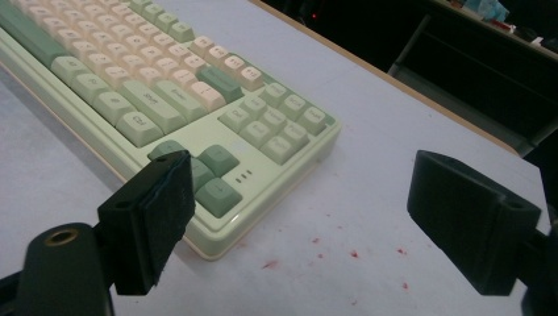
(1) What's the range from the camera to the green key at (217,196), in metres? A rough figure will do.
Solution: The camera is 0.15 m from the green key at (217,196).
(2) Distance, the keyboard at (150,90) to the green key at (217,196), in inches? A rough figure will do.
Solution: 4 in
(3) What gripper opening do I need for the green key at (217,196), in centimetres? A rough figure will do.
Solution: Looks like 2 cm.
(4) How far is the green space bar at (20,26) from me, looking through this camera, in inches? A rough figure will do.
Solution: I'd say 8 in.
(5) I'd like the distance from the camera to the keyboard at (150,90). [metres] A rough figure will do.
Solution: It's about 0.19 m away.
